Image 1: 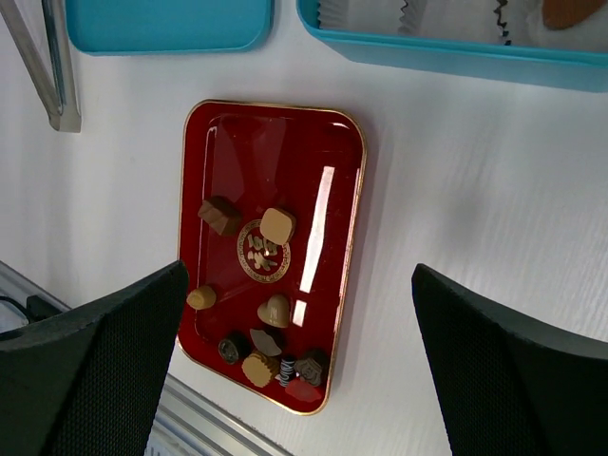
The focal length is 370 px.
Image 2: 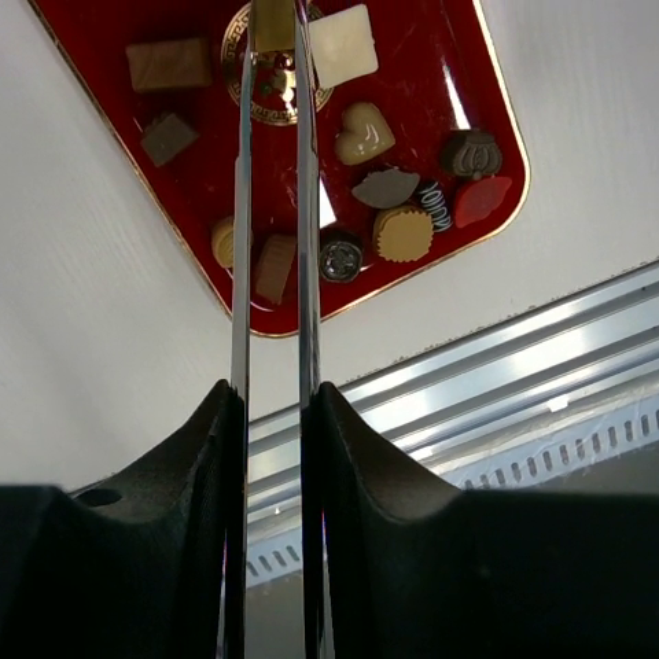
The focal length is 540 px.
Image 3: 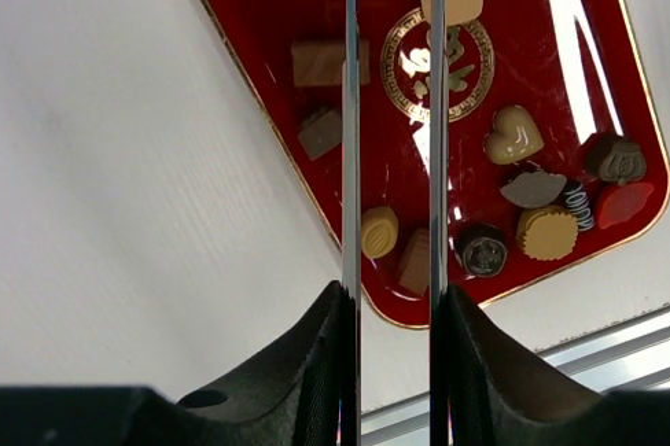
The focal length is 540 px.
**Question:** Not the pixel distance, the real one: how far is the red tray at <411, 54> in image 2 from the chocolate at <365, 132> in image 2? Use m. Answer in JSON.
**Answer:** {"result_m": 0.04}

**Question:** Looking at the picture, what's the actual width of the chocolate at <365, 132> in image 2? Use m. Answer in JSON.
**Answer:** {"result_m": 0.03}

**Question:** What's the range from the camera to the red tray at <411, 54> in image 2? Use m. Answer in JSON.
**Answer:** {"result_m": 0.25}

